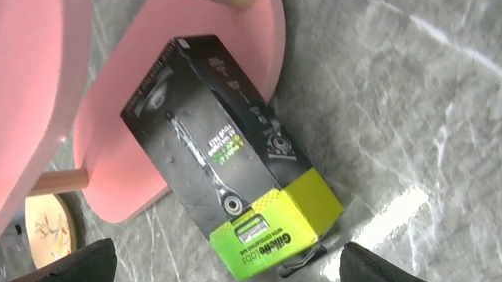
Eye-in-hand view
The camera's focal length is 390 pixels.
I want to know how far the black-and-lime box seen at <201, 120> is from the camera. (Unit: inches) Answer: 11.6 in
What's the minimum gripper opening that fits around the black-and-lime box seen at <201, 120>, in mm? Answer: 104 mm
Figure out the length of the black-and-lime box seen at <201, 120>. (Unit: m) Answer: 0.182 m
